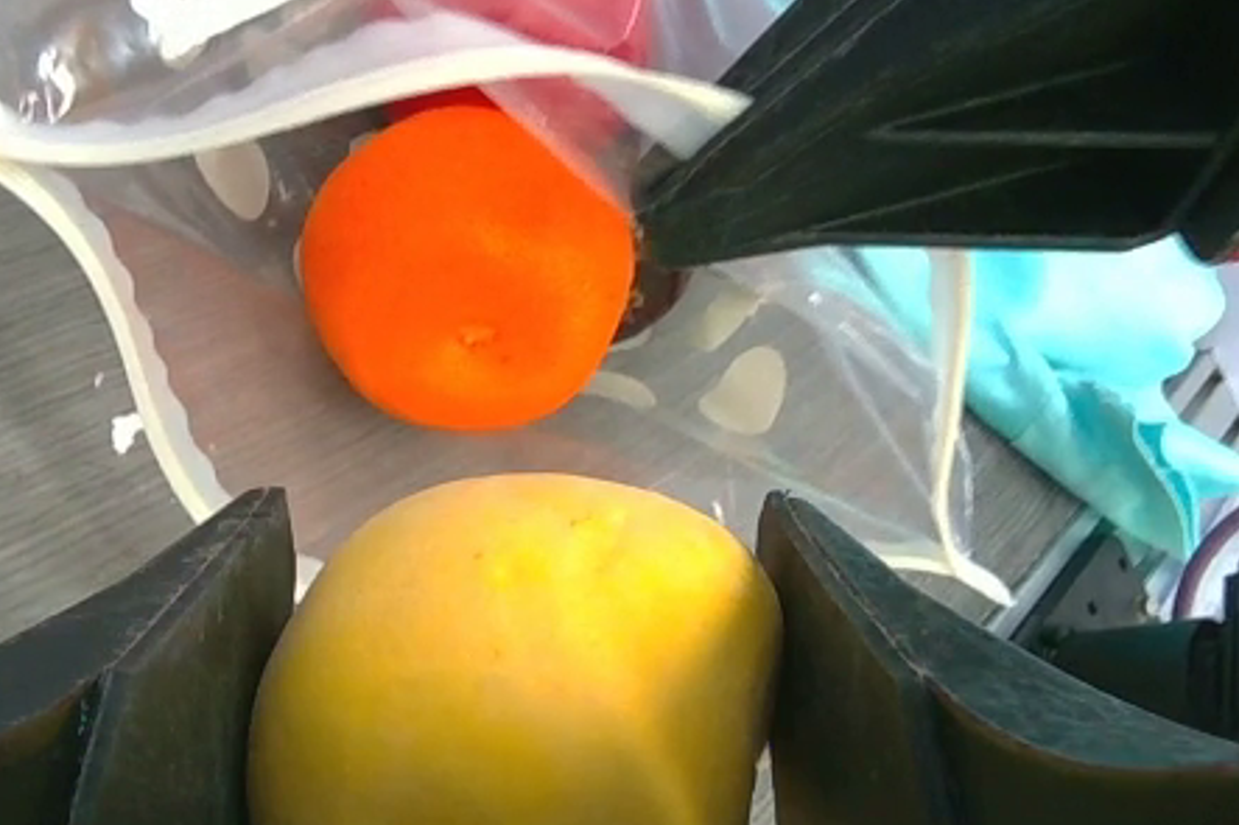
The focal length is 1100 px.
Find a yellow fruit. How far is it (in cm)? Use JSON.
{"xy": [516, 750], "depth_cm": 10.2}
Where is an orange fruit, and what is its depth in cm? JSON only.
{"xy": [465, 264], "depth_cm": 22.9}
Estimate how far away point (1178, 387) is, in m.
0.594
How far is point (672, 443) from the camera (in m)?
0.341
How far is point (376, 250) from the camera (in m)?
0.232
